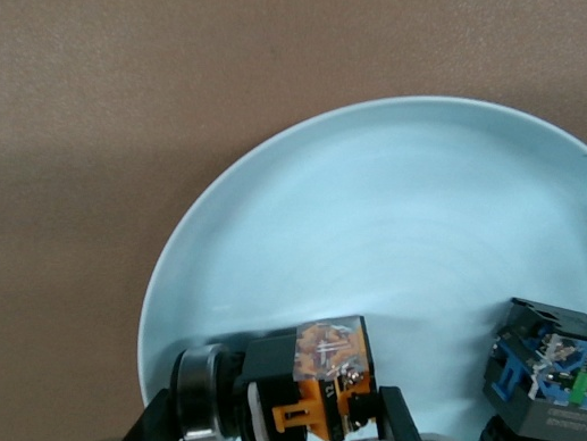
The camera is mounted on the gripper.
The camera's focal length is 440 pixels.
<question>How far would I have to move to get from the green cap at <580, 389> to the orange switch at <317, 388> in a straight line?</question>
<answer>8.8 centimeters.</answer>
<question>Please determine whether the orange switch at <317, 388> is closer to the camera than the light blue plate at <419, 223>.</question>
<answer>Yes.</answer>
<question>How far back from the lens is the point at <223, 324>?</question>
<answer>16.5 centimeters.</answer>
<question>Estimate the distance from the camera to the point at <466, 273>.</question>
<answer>15.9 centimeters.</answer>
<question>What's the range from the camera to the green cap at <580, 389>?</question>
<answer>13.8 centimeters.</answer>
